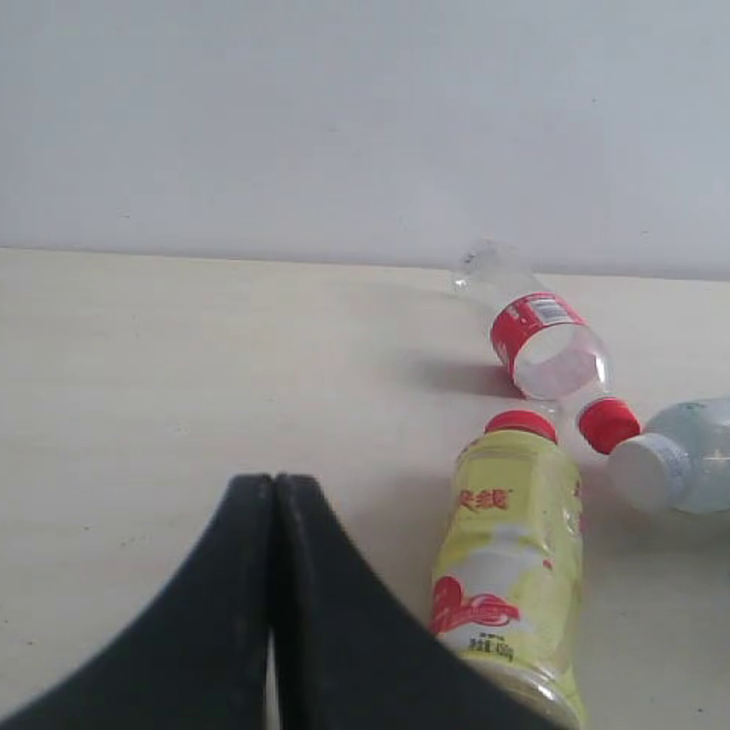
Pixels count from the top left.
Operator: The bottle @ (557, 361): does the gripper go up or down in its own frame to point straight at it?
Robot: down
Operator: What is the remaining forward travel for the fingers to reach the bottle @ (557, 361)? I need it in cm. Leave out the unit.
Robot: 35.1
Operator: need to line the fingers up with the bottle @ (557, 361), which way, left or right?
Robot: right
